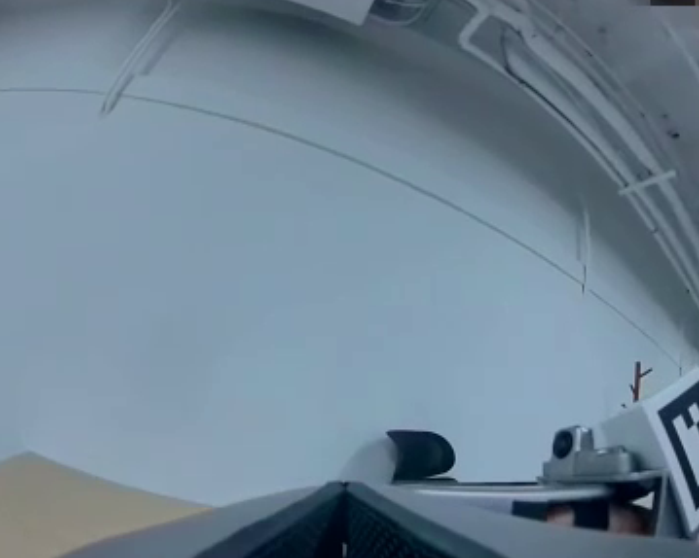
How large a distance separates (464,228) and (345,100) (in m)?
0.78

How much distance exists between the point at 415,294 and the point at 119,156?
1.22 metres

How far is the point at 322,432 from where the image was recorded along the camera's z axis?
2.847ft

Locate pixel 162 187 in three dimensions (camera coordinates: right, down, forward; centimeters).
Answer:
(-63.4, -33.8, 91.6)

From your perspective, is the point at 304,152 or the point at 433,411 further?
the point at 304,152

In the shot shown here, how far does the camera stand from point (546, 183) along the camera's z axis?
1.64m

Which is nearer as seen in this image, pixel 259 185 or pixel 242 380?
pixel 242 380

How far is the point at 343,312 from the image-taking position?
3.288 ft

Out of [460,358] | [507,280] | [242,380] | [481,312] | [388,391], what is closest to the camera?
[242,380]

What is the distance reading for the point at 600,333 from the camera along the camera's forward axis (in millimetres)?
1514

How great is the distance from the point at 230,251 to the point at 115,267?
0.38 meters

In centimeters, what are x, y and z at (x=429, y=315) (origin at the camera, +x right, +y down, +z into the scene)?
(30.9, 13.8, 110.9)

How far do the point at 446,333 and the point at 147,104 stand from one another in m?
1.50

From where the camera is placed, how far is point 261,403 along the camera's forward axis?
83.5 centimetres

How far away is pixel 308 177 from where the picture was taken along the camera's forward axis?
3.601 feet

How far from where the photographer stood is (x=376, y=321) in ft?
3.38

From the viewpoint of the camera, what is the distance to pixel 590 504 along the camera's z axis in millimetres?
88

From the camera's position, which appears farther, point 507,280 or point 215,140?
point 507,280

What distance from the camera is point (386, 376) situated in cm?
99.0

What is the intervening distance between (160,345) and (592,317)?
2194 mm

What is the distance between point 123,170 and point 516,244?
1710 mm

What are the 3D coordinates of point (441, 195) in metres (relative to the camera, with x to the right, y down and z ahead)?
(0.401, -0.377, 1.288)

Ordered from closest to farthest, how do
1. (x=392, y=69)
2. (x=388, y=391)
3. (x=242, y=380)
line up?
(x=242, y=380) → (x=388, y=391) → (x=392, y=69)
